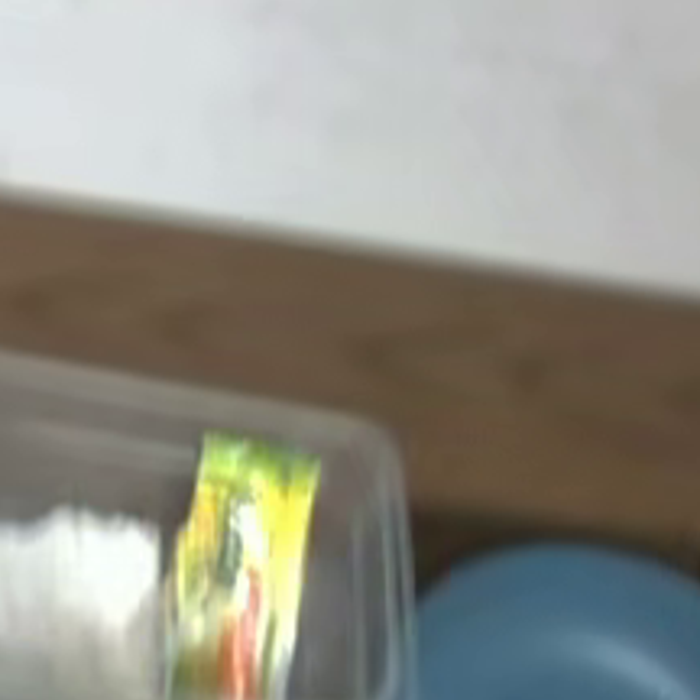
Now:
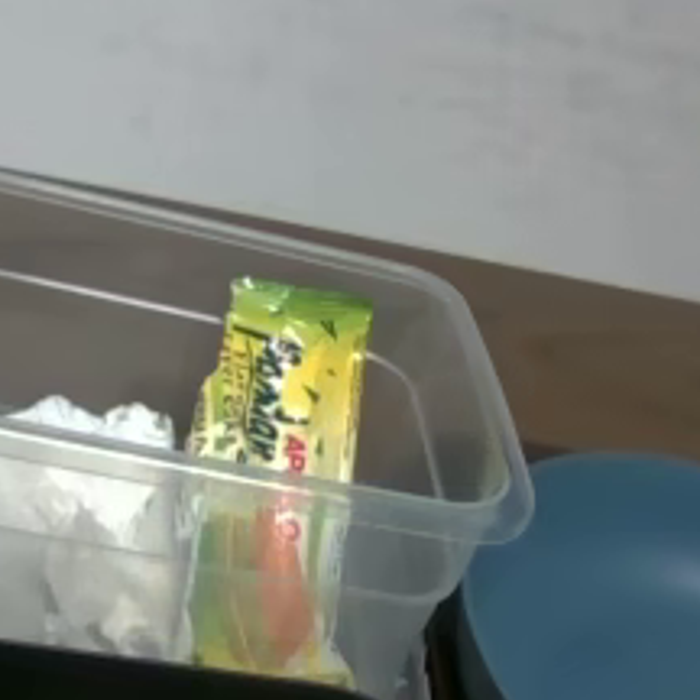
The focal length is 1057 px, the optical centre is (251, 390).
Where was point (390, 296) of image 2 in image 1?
[333, 451]
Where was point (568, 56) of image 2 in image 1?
[560, 89]
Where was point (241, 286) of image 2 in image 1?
[209, 438]
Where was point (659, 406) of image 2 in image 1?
[619, 433]
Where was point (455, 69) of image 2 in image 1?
[449, 103]
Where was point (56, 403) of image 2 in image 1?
[66, 513]
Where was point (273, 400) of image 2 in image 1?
[237, 538]
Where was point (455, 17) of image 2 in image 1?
[448, 58]
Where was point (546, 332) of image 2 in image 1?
[525, 350]
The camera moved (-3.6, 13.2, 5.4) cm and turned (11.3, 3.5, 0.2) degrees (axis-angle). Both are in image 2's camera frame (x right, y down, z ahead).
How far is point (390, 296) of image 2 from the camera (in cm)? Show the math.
Same point in image 1: (333, 451)
Lens distortion: small
Without the rotation = (333, 451) rotated by (-11.3, -3.5, -0.2) degrees = (270, 665)
Disparity in y = 665 − 296 = 369 px
Pixels from centre = 665 − 390 = 275 px
Depth = (focal length × move down − pixels from centre × move ahead) / disparity = (1057 × 13.2 − 275 × 5.4) / 369 = (13952.4 − 1485) / 369 = 12467.4 / 369 = 33.8 cm
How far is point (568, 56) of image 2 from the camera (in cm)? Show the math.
Same point in image 1: (560, 89)
Lens distortion: small
Without the rotation = (560, 89) rotated by (-11.3, -3.5, -0.2) degrees = (481, 307)
Disparity in y = 307 − 56 = 251 px
Pixels from centre = 307 − 390 = -83 px
Depth = (focal length × move down − pixels from centre × move ahead) / disparity = (1057 × 13.2 − (-83) × 5.4) / 251 = (13952.4 − (-448.2)) / 251 = 14400.6 / 251 = 57.4 cm
